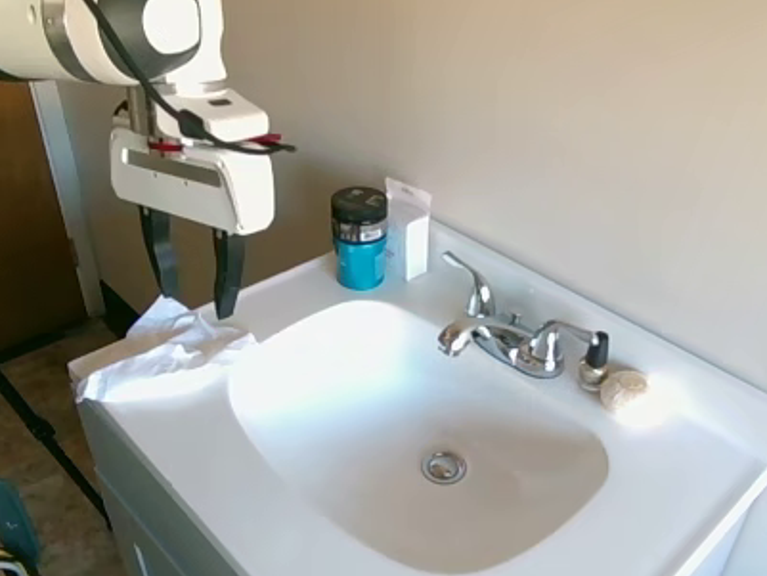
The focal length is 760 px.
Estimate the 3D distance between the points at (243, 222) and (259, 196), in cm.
2.7
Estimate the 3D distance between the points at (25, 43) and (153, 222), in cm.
22.3
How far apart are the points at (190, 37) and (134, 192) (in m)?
0.202
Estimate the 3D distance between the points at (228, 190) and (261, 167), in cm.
3.4
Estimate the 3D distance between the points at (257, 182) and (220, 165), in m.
0.034
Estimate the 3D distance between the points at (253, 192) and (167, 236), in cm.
15.5
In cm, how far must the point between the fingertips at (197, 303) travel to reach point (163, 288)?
4.2
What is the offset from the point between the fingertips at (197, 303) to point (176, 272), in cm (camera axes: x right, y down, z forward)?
-2.7, -3.1, 1.9
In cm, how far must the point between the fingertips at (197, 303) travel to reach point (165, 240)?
7.1
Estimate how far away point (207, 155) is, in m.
0.639
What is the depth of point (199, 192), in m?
0.674
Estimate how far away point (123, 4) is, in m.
0.529
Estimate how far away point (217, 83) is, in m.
0.659
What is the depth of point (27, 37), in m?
0.547
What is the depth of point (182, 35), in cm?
58.0
